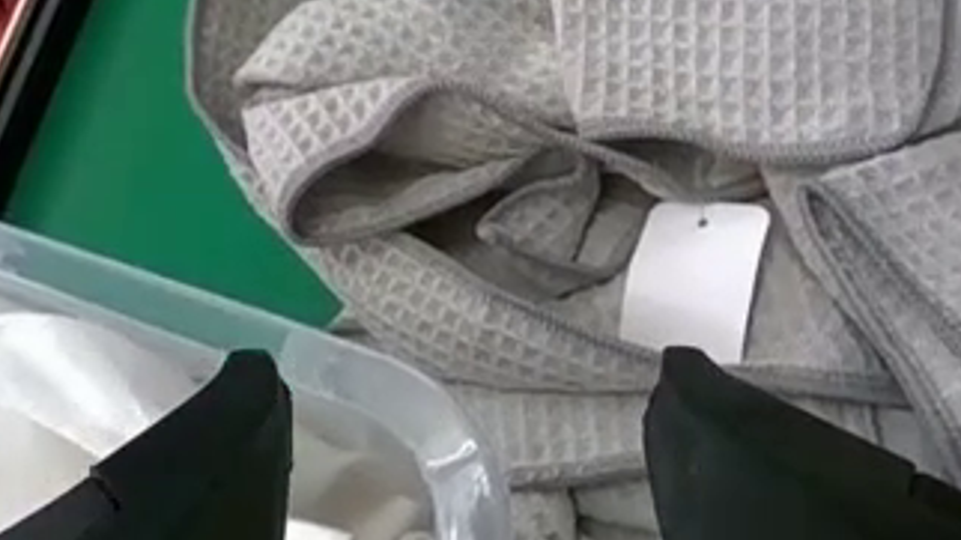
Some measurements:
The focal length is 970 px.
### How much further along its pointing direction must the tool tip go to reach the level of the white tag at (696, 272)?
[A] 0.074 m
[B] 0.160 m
[B]

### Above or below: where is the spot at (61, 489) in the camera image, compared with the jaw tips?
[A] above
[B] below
[B]

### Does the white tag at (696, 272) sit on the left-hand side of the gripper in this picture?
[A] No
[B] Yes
[A]

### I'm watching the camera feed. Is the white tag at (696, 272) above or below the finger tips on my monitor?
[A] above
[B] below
[A]

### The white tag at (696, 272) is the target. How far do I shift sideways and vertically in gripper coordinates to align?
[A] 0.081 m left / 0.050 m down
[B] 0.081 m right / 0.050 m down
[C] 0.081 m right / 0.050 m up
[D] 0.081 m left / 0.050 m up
[B]

